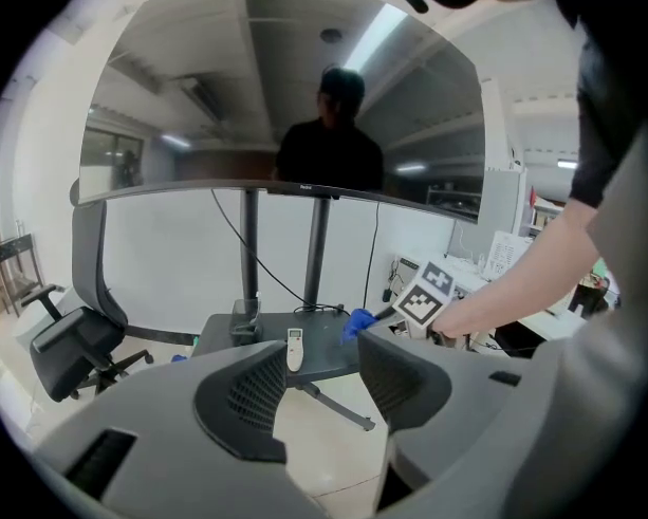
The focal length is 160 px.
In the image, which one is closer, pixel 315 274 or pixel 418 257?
pixel 315 274

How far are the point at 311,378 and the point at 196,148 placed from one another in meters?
0.54

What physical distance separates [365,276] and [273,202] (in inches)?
27.71

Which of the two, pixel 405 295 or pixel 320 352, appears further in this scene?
pixel 320 352

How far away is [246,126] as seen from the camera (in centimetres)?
21.7

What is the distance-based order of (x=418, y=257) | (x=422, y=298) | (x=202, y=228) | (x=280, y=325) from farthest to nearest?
(x=418, y=257) > (x=202, y=228) > (x=280, y=325) > (x=422, y=298)

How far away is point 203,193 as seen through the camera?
620 mm

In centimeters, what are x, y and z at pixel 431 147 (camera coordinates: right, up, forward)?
(27.4, 28.2, 30.8)

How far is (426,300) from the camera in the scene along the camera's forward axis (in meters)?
0.21

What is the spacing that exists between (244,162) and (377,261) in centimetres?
93.5

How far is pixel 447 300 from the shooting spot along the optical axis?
19.2 cm

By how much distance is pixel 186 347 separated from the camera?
77.2 centimetres

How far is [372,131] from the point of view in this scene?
10.63 inches

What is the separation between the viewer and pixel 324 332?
0.47 meters

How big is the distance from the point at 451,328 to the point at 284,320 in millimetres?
445

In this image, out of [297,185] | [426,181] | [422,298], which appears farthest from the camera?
[426,181]

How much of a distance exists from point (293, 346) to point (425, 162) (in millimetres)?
567

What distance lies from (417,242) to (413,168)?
2.875 feet

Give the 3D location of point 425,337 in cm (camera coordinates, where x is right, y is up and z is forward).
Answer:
(17.0, -13.1, 22.6)

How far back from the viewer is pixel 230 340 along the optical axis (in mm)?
373

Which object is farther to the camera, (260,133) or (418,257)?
(418,257)

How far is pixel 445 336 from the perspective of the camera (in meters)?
0.23

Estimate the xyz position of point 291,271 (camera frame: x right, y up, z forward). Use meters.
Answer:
(-0.183, -0.065, 0.879)
